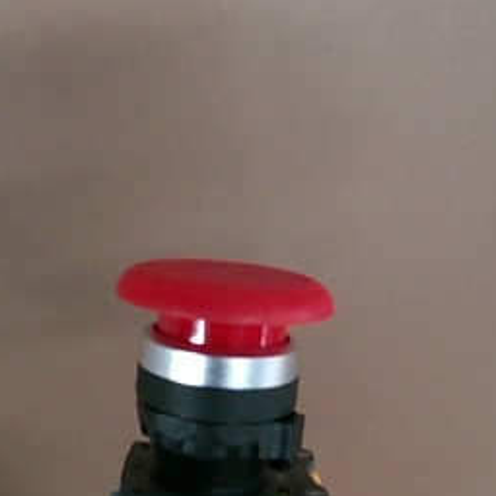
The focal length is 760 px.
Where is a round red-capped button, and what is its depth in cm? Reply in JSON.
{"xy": [228, 308], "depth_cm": 12.3}
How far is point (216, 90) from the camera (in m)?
0.350
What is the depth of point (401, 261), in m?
0.383
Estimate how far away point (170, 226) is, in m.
0.373
